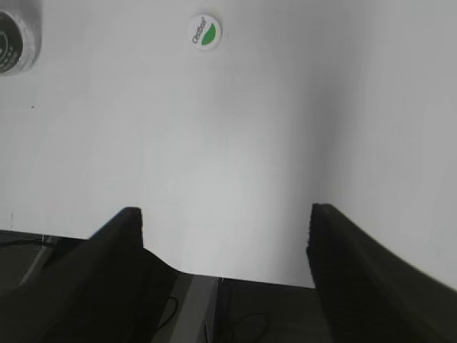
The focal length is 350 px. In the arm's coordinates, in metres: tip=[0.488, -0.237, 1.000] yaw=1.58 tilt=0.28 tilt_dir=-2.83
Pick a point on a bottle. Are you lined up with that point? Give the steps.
Bottle: at (19, 14)
Going straight down, the gripper lands at: (241, 148)
Gap right in the picture: about -0.200 m
Gap up in the picture: about 0.122 m
Picture right, in the arm's axes = (cos(yaw), sin(yaw)) = (cos(1.58), sin(1.58)) = (-0.009, 1.000)
Picture up, in the arm's axes = (-sin(yaw), cos(yaw)) = (-1.000, -0.009)
Move = gap right * picture right + gap up * picture up = -0.200 * (-0.009, 1.000) + 0.122 * (-1.000, -0.009) = (-0.120, -0.201) m
New position = tip + move = (0.488, -0.237) + (-0.120, -0.201) = (0.368, -0.438) m
Distance to move = sqrt((-0.120)^2 + (-0.201)^2) = 0.234 m
Lined up (within 0.02 m)? 0.234 >= 0.02, so no
